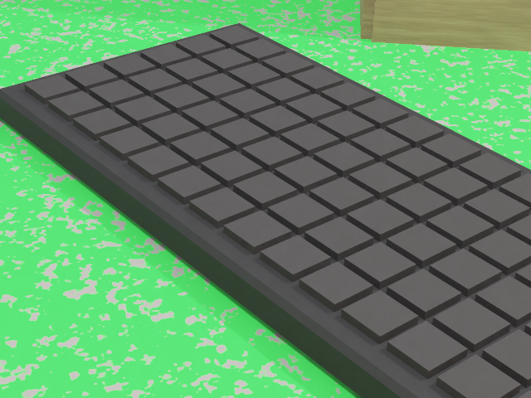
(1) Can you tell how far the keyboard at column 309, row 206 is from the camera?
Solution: 14.4 inches.
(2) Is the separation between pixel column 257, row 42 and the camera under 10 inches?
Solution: No.
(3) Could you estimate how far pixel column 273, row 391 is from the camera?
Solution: 12.2 inches.
